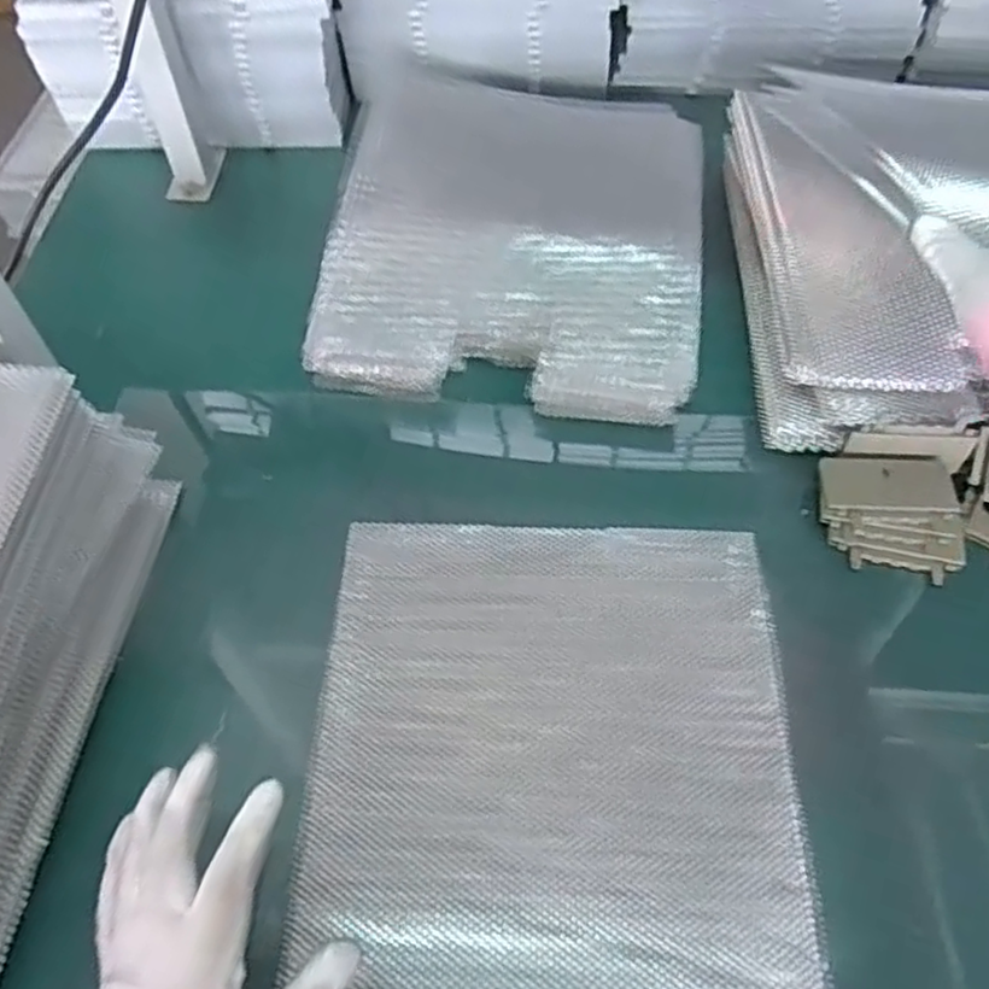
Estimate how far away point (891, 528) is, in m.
0.560
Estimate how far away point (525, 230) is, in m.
0.644
